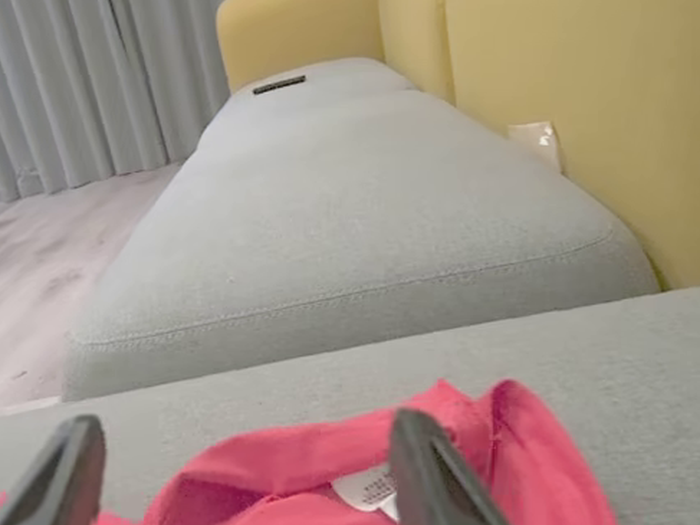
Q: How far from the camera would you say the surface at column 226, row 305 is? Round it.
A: Along the camera's viewing axis, the surface at column 226, row 305 is 0.64 metres out.
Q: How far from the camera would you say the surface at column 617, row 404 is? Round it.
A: Along the camera's viewing axis, the surface at column 617, row 404 is 0.32 metres out.
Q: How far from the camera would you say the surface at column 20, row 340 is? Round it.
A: Along the camera's viewing axis, the surface at column 20, row 340 is 1.67 metres out.
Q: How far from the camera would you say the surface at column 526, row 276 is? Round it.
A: Along the camera's viewing axis, the surface at column 526, row 276 is 0.64 metres out.
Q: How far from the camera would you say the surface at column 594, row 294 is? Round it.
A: Along the camera's viewing axis, the surface at column 594, row 294 is 0.64 metres out.
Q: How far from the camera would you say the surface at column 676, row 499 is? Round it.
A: Along the camera's viewing axis, the surface at column 676, row 499 is 0.26 metres out.
